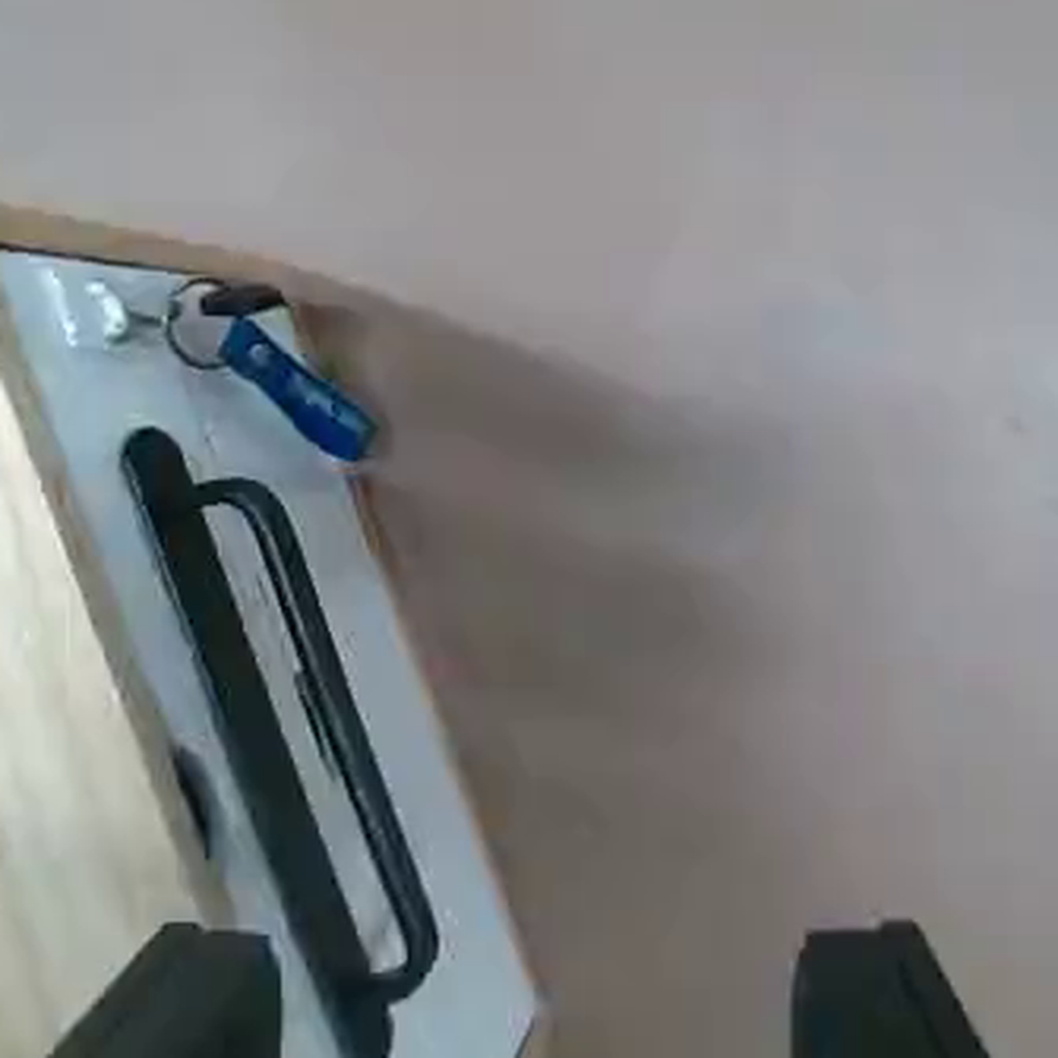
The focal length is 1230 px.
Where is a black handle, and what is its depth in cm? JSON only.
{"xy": [361, 996], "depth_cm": 37.4}
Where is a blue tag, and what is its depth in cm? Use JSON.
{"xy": [311, 399], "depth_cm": 43.4}
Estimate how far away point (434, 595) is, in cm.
51.8
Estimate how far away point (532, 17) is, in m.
0.474
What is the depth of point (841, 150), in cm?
46.2
